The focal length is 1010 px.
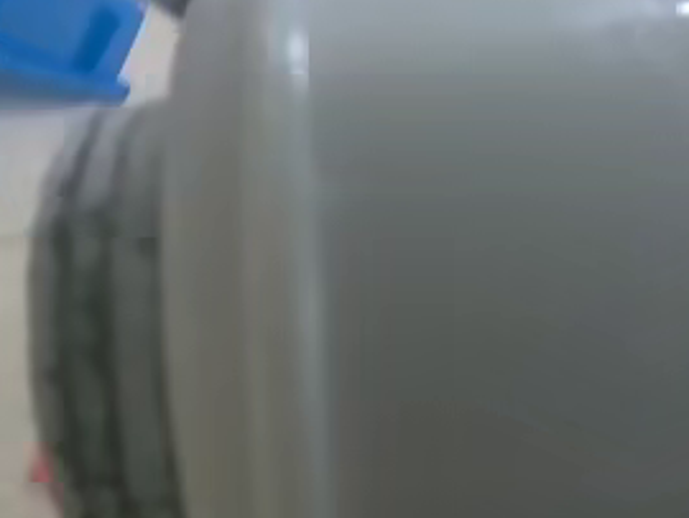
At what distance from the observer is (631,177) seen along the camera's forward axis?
0.051 metres

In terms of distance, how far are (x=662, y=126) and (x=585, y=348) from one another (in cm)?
1.2

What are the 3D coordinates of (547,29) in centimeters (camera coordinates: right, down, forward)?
(1.1, -1.2, 5.5)

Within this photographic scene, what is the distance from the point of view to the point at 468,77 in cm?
5.3

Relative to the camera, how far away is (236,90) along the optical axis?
54 millimetres

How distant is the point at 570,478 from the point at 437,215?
0.015m

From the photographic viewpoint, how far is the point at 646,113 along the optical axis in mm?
52

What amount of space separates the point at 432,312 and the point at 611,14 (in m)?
0.019

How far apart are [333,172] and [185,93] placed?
0.040 feet

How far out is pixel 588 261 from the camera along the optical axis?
0.050 metres

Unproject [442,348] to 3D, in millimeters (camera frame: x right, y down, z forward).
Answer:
(5, 4, 50)

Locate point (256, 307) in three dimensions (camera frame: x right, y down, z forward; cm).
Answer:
(-0.4, 0.2, 5.0)

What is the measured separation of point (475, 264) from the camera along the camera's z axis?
5.0cm

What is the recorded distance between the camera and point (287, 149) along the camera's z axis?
0.052 meters

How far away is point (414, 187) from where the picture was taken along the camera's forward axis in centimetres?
5.1

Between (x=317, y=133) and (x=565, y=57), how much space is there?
1.4 centimetres

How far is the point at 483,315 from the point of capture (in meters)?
0.050
